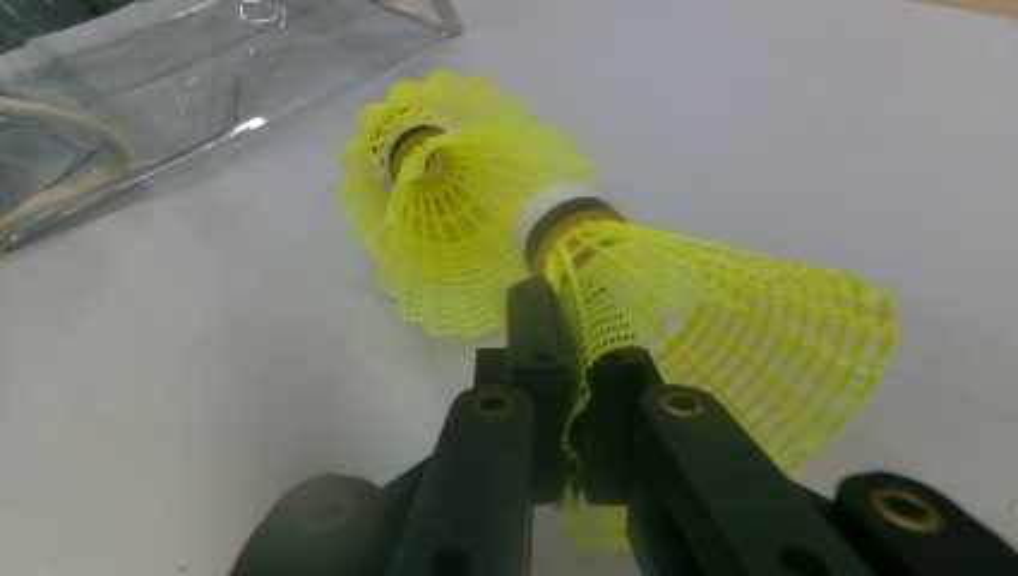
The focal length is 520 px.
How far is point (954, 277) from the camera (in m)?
0.150
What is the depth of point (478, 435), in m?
0.063
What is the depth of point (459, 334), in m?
0.157
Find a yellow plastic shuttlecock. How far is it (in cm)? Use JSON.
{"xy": [762, 330], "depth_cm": 10.9}
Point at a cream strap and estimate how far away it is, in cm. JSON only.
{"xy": [104, 176], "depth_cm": 22.6}
